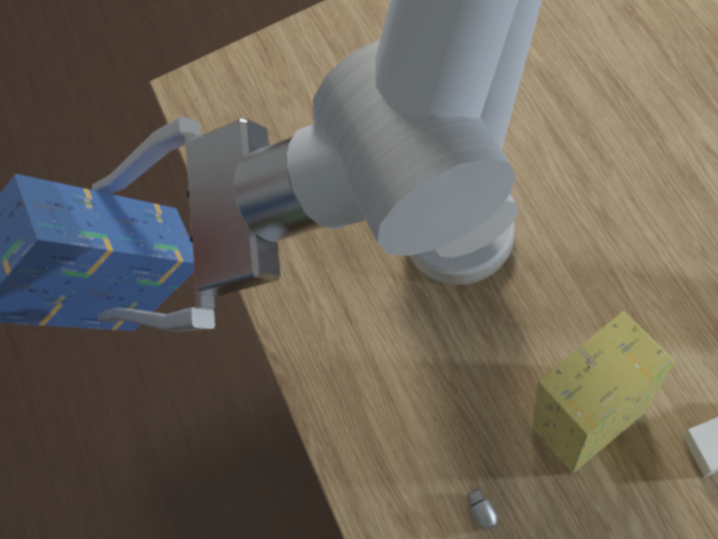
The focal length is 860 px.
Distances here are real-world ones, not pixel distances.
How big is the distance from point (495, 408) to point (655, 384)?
0.626 feet

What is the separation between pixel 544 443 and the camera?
85.4 cm

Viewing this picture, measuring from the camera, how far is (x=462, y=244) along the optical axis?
0.854m

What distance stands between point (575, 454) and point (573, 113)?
419 mm

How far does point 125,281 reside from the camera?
0.709m

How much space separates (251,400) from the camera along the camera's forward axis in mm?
1667

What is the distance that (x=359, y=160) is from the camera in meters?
0.499

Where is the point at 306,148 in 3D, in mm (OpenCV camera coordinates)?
(-32, -75, 535)

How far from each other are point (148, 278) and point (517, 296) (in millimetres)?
398

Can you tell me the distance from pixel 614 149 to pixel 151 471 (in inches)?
42.90

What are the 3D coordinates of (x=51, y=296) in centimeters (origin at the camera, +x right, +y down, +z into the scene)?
(-24.1, 2.1, 68.0)

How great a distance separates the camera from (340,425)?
2.931 feet

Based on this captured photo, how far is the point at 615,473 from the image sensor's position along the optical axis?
832 millimetres

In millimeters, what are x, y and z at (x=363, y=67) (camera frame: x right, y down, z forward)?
(3, -118, 504)

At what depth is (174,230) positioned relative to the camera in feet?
2.437

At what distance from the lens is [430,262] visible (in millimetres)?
912

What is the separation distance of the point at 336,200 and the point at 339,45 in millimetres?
607
